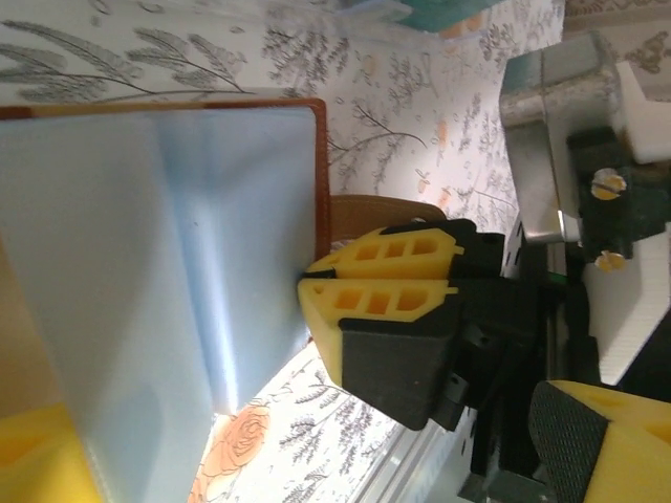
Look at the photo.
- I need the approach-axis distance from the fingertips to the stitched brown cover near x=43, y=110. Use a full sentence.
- Moving straight along its axis, the tool tip reaches the level of the stitched brown cover near x=43, y=110 after 1.1 inches.
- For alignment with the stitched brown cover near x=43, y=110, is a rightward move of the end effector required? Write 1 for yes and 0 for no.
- 0
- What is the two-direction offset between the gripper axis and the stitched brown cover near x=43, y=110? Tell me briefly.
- The gripper should go 2.7 inches left and 2.4 inches up.
